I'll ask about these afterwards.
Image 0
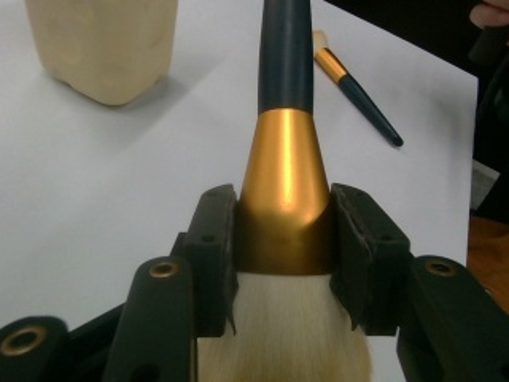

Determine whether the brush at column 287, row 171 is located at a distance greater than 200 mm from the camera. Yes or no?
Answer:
no
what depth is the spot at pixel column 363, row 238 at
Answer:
The camera is separated from the spot at pixel column 363, row 238 by 69 mm.
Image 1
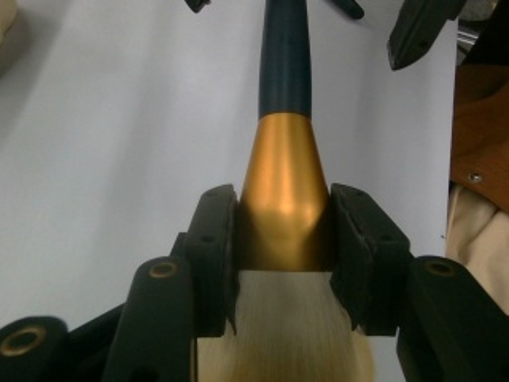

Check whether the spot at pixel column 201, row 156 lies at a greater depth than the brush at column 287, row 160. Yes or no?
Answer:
yes
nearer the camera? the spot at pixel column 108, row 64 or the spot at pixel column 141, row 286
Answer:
Weighing the spot at pixel column 108, row 64 against the spot at pixel column 141, row 286 for camera distance, the nearer is the spot at pixel column 141, row 286.
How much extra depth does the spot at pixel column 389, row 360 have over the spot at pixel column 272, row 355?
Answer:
Relative to the spot at pixel column 272, row 355, the spot at pixel column 389, row 360 is further back by 116 mm.
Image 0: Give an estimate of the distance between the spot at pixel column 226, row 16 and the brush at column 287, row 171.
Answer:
The spot at pixel column 226, row 16 and the brush at column 287, row 171 are 386 mm apart.
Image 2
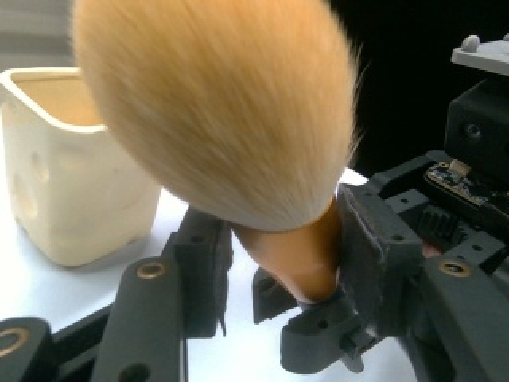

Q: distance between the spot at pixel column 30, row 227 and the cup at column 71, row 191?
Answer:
The straight-line distance between the spot at pixel column 30, row 227 and the cup at column 71, row 191 is 59 mm.
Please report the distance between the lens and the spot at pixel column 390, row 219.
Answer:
The spot at pixel column 390, row 219 is at a depth of 81 mm.
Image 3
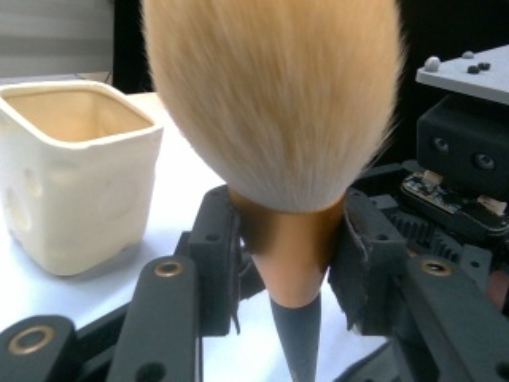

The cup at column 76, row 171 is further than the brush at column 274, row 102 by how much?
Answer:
The distance from the camera to the cup at column 76, row 171 exceeds that to the brush at column 274, row 102 by 128 mm.
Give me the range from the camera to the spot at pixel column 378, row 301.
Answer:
As far as I can tell, the spot at pixel column 378, row 301 is 75 mm from the camera.
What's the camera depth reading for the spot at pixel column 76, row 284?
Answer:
Relative to the camera, the spot at pixel column 76, row 284 sits at a depth of 237 mm.
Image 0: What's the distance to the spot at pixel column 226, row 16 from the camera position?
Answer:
The estimated depth of the spot at pixel column 226, row 16 from the camera is 409 mm.
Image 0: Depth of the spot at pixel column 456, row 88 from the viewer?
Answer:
The spot at pixel column 456, row 88 sits 468 mm from the camera.
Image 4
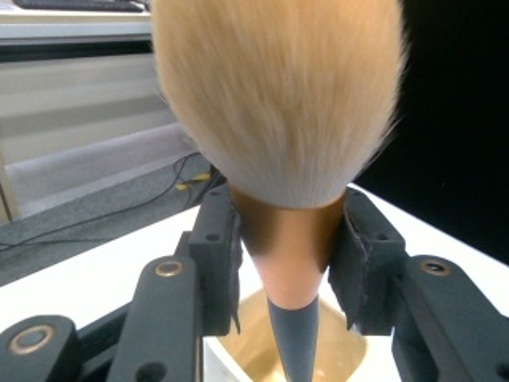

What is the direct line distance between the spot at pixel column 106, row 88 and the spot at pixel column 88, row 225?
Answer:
Measured in 3D, the distance from the spot at pixel column 106, row 88 to the spot at pixel column 88, row 225 is 555 mm.
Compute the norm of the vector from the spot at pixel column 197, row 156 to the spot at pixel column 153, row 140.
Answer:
The actual distance between the spot at pixel column 197, row 156 and the spot at pixel column 153, row 140 is close to 277 mm.
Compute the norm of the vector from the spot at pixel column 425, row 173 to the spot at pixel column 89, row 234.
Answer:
The distance from the spot at pixel column 425, row 173 to the spot at pixel column 89, row 234 is 1208 mm.
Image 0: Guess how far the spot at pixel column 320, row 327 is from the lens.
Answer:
Relative to the camera, the spot at pixel column 320, row 327 sits at a depth of 76 mm.
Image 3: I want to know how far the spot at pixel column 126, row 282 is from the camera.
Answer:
The range from the camera to the spot at pixel column 126, row 282 is 251 mm.
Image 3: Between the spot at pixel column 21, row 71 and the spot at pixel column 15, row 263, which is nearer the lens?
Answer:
Between the spot at pixel column 15, row 263 and the spot at pixel column 21, row 71, the one that comes first in depth is the spot at pixel column 15, row 263.
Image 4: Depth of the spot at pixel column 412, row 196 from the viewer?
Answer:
Relative to the camera, the spot at pixel column 412, row 196 sits at a depth of 805 mm.
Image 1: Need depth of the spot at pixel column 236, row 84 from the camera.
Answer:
The distance between the lens and the spot at pixel column 236, row 84 is 228 mm.
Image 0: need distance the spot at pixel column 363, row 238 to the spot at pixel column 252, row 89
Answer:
Measured in 3D, the distance from the spot at pixel column 363, row 238 to the spot at pixel column 252, row 89 is 288 mm.
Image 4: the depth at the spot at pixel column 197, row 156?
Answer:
The spot at pixel column 197, row 156 lies at roughly 1999 mm from the camera.
